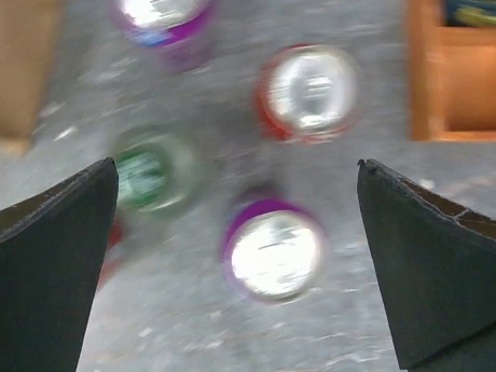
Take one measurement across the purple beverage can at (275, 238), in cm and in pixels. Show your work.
Actual size ≈ 5.8 cm
Edge pixels: (259, 299), (286, 202)
Apparent size = √((286 - 259)² + (299 - 202)²) = 101 px
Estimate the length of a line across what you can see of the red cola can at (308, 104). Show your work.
Actual size ≈ 6.0 cm
Edge pixels: (308, 44), (308, 142)
Apparent size = 142 - 44 = 98 px
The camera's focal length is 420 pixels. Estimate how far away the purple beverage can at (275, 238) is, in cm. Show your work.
Depth = focal length × actual size / apparent size = 420 × 5.8 / 101 = 24.1 cm
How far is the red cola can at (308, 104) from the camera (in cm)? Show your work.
Depth = focal length × actual size / apparent size = 420 × 6.0 / 98 = 25.7 cm
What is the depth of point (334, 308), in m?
0.356
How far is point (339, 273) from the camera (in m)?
0.359
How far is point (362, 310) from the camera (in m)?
0.358
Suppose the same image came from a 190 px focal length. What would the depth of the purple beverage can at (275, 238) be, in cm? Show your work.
Depth = focal length × actual size / apparent size = 190 × 5.8 / 101 = 10.9 cm
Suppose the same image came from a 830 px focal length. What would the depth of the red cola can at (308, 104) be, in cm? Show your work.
Depth = focal length × actual size / apparent size = 830 × 6.0 / 98 = 50.8 cm
